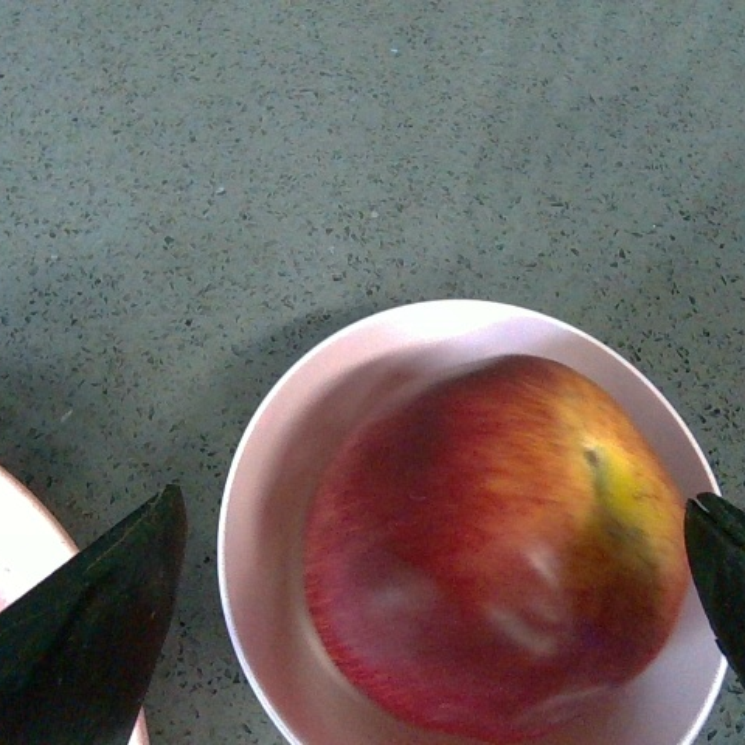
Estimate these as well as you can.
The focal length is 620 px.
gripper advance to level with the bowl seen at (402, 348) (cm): 8
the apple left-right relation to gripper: right
